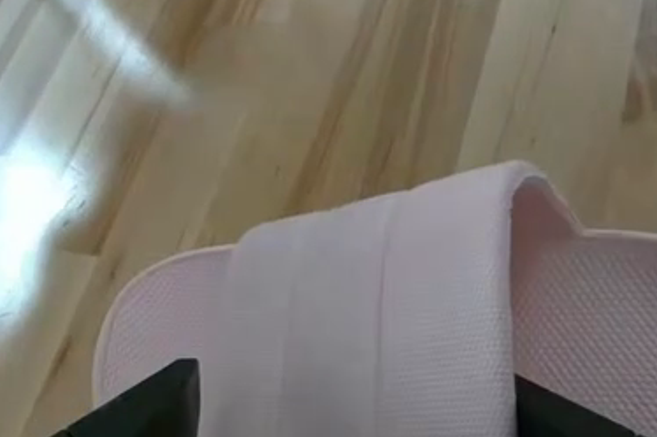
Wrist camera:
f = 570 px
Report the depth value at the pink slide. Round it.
0.10 m.
